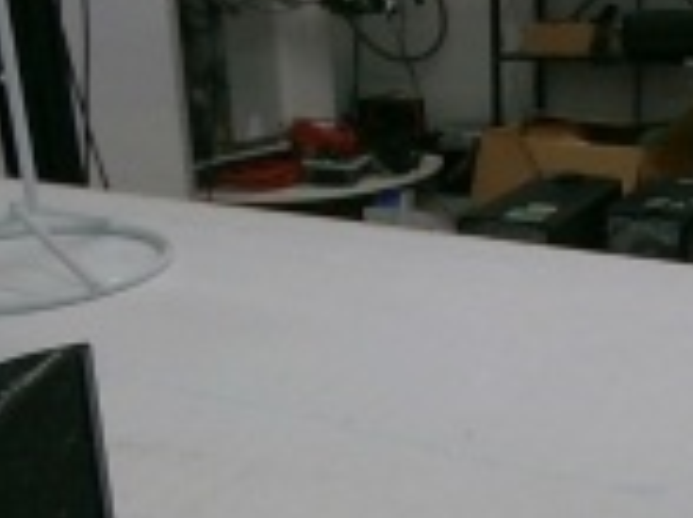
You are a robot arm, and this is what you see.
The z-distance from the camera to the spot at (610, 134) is 2.78 meters.
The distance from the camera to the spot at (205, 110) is 2.84 meters.
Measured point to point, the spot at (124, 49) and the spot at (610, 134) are 1.32 meters apart.
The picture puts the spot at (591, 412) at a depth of 0.31 meters.
